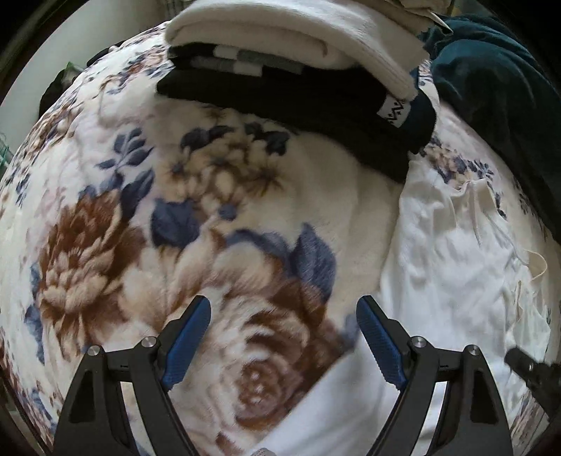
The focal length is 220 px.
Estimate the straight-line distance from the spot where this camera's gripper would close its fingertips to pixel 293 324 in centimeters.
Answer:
2.9

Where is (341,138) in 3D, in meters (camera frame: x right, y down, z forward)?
(0.057, -0.094, 0.187)

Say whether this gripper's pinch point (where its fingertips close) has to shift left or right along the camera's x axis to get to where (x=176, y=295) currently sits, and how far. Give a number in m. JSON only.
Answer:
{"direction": "left", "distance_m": 0.077}

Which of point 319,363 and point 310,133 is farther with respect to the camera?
point 310,133

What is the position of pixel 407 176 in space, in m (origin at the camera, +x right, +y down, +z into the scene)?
(0.118, -0.055, 0.172)

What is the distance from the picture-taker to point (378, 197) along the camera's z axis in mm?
172

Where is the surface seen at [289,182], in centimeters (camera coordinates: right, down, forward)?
(0.6, -4.3, 17.5)

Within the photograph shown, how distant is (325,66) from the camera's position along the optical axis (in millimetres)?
138

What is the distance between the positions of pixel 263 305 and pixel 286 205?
79 millimetres

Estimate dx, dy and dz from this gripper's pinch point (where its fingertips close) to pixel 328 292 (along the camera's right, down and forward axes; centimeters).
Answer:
(3.3, 0.6, 1.6)

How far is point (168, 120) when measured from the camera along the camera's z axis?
0.640 ft

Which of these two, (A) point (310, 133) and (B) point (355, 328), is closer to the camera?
(B) point (355, 328)

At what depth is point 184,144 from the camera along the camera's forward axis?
0.184 m

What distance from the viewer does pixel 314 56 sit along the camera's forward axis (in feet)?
0.437

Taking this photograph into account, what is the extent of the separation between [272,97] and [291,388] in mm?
249

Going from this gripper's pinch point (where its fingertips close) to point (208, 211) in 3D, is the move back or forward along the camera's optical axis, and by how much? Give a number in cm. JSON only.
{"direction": "forward", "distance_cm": 3.1}

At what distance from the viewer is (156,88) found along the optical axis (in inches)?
8.17

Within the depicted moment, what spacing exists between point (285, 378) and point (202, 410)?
68 mm

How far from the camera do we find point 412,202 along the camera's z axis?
6.24 inches

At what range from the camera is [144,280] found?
0.454 ft

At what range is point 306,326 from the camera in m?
0.137

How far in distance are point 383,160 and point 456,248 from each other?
108 millimetres

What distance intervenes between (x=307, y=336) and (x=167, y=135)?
23.2 centimetres

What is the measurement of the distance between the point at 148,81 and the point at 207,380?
41.6cm

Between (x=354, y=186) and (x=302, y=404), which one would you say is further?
(x=354, y=186)
